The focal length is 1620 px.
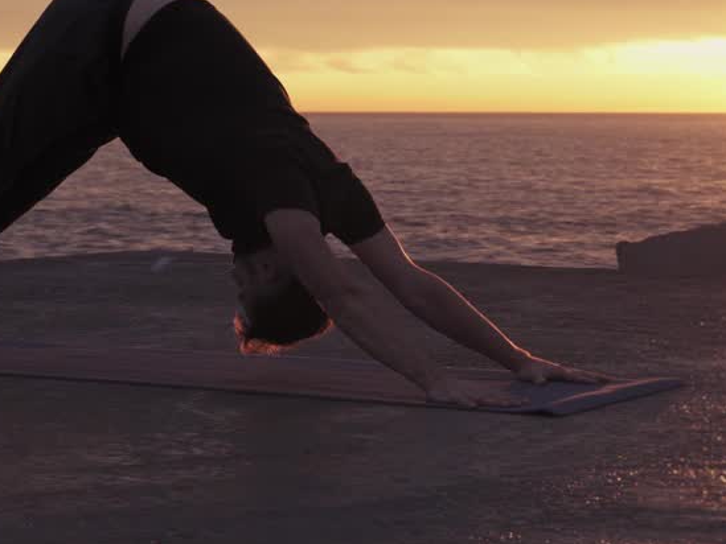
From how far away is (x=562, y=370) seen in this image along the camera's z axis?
588cm

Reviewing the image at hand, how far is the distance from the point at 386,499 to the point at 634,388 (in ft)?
6.16

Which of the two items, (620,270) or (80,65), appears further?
(620,270)

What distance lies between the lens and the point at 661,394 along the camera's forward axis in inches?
227

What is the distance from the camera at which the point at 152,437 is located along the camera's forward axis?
5.02 m

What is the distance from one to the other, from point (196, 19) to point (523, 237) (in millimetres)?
29515

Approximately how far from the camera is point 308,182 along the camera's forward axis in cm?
553

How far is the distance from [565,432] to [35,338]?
3.64 m

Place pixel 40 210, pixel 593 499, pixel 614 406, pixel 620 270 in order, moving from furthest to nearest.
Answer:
pixel 40 210, pixel 620 270, pixel 614 406, pixel 593 499

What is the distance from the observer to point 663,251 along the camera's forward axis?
462 inches

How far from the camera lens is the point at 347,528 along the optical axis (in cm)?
378

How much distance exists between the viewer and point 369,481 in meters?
4.31

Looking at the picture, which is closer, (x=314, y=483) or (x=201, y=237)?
(x=314, y=483)

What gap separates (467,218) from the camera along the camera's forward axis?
40.7 metres

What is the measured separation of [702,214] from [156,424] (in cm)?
4170

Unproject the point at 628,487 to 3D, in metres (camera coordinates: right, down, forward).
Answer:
(0.69, 0.56, 4.17)

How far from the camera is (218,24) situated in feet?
19.6

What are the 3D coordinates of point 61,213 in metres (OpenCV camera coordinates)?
(-7.61, -1.48, 41.11)

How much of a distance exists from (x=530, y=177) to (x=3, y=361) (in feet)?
202

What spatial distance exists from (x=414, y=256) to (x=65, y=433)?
22.9 meters

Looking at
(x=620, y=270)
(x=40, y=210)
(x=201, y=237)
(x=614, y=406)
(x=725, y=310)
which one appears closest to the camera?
(x=614, y=406)

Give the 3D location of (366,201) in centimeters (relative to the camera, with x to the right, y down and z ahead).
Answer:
(1, -25, 573)
